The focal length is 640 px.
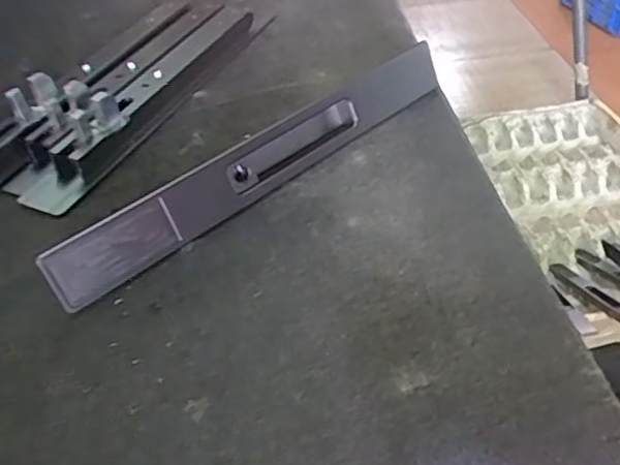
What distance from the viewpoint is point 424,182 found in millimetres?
288

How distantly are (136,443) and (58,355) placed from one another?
0.05 meters

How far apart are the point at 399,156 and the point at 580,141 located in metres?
1.03

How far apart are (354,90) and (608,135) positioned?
1.04 meters

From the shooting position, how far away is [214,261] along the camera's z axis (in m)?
0.26

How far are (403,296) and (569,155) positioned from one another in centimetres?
103.3

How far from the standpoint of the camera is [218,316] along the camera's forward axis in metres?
0.24

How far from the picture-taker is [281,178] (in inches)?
11.57

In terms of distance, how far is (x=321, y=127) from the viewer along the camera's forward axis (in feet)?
1.04

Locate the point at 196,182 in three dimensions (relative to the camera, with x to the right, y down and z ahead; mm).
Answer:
(-48, -21, 269)

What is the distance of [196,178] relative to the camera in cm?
26.8

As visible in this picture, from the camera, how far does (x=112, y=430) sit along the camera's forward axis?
0.21 metres

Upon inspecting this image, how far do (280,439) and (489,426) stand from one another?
65 millimetres

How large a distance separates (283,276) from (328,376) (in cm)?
5.1

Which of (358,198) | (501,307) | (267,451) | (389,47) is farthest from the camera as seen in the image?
(389,47)

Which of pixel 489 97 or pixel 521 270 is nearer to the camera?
pixel 521 270

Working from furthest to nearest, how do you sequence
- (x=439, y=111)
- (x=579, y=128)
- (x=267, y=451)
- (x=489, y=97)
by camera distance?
(x=489, y=97) → (x=579, y=128) → (x=439, y=111) → (x=267, y=451)

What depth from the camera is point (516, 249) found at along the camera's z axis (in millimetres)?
252

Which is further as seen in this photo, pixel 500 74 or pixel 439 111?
pixel 500 74

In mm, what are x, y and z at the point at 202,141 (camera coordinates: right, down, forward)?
(-56, -47, 331)

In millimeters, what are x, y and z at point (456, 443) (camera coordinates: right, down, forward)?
(44, 64, 194)

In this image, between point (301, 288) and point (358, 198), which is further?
point (358, 198)

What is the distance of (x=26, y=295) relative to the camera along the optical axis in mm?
254
